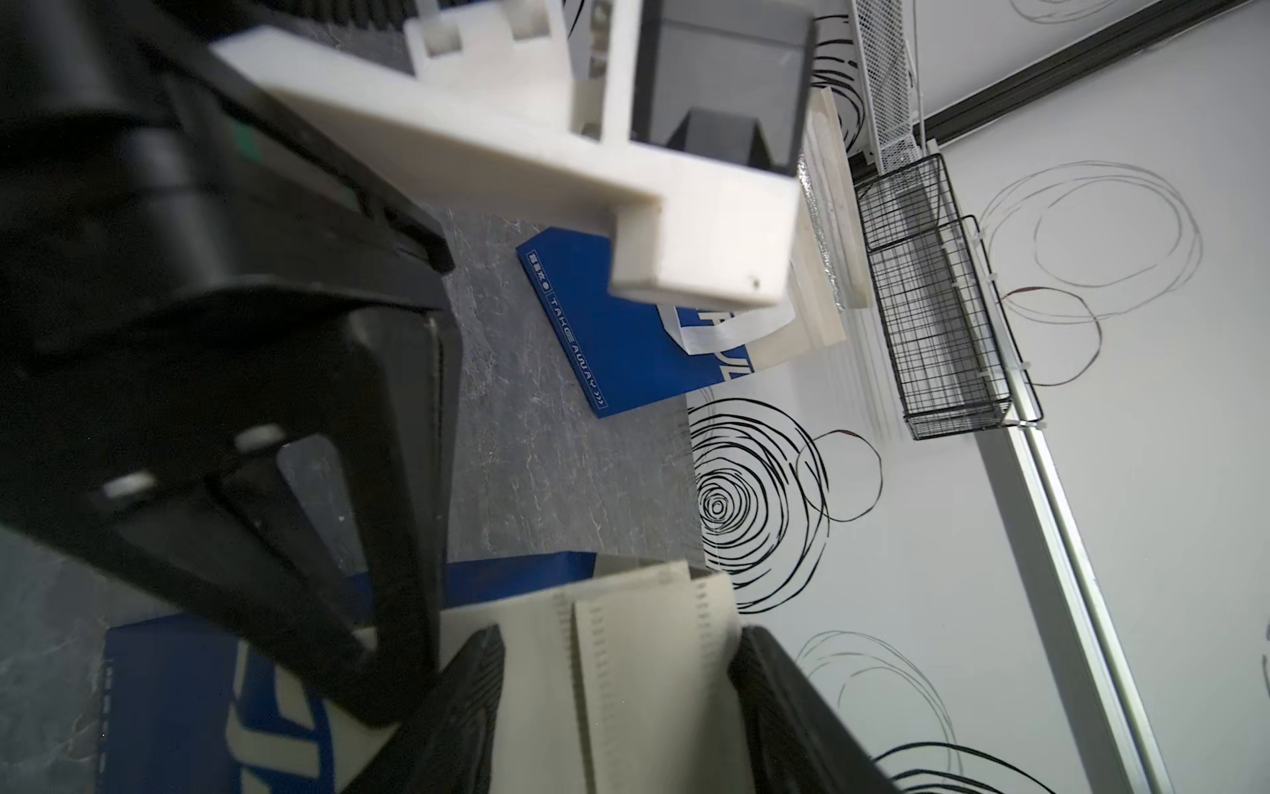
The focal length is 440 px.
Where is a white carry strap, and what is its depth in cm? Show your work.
Location: (751, 323)
Endpoints: (666, 331), (795, 315)
Size in pixels = √((795 - 666)² + (331 - 315)²) = 130 px
Actual size ≈ 11.5 cm
Distance = focal length · actual size / size in pixels = 440 · 11.5 / 130 = 38.9 cm
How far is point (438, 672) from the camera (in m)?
0.096
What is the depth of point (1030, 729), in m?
0.487
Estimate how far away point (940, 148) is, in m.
0.649
